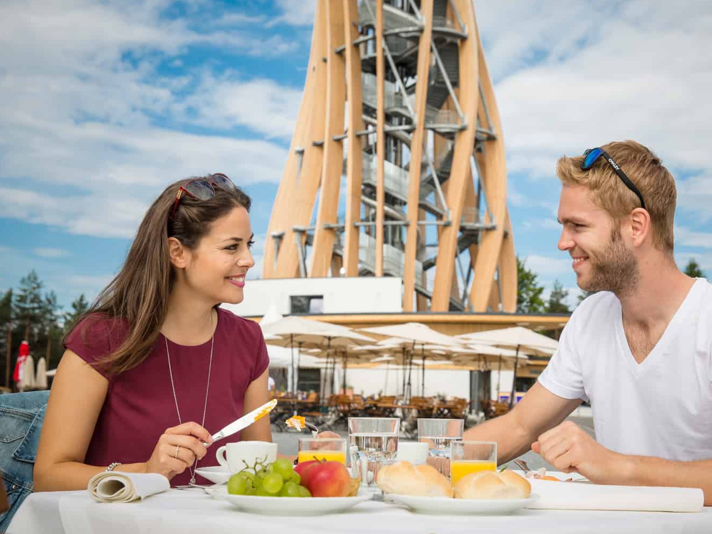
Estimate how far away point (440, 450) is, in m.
2.096
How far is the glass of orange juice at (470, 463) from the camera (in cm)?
165.2
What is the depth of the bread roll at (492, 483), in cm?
149.7
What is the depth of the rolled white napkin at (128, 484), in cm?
154.5
